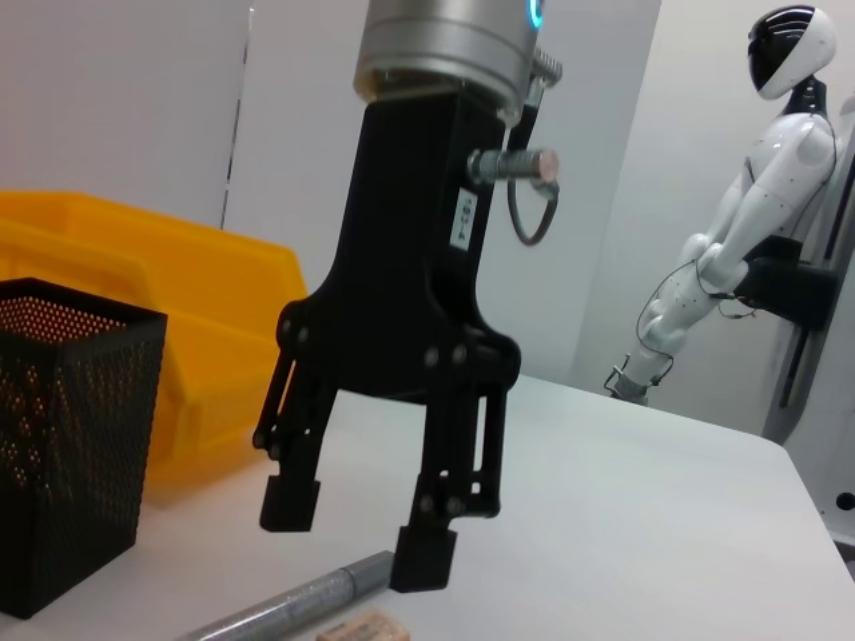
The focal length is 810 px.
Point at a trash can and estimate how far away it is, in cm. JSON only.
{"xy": [82, 354], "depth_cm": 30.0}
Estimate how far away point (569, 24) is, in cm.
78.6
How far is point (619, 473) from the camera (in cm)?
59.1
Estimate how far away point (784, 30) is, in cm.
188.5
